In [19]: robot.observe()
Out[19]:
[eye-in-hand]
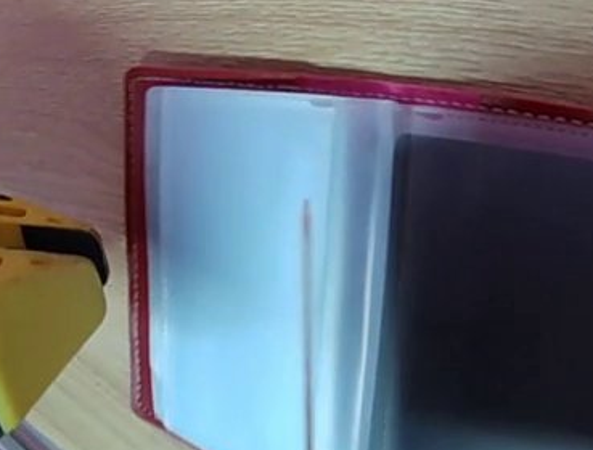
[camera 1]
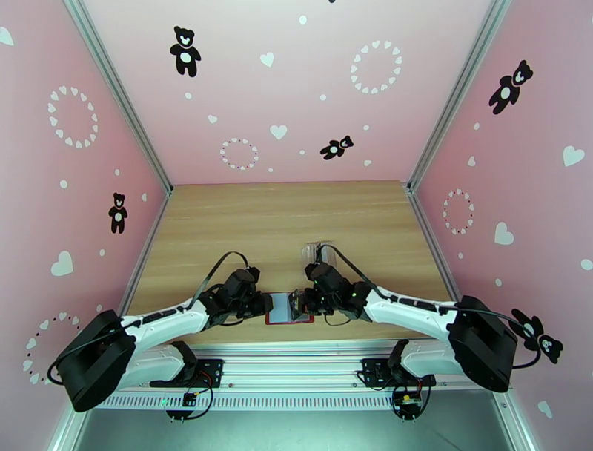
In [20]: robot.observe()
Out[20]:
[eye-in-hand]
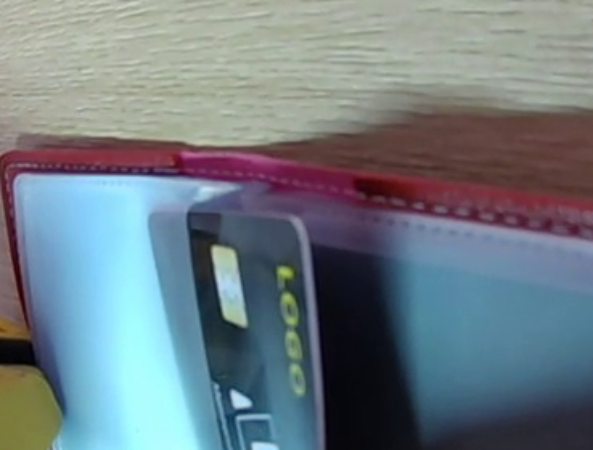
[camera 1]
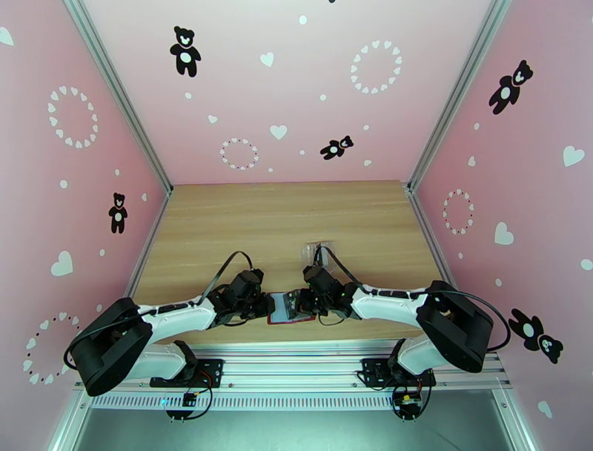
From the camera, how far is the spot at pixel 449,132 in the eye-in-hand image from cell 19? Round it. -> Maybe 0.12 m.
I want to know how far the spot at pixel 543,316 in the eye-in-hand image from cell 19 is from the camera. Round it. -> It's 0.11 m away.
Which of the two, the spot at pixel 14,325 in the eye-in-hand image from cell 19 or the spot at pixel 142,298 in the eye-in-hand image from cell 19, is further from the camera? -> The spot at pixel 142,298 in the eye-in-hand image from cell 19, I'd say.
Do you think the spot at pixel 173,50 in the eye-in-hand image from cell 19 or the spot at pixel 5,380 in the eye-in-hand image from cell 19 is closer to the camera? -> The closer one is the spot at pixel 5,380 in the eye-in-hand image from cell 19.
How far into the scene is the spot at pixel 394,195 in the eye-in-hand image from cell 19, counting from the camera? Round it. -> 0.13 m from the camera.
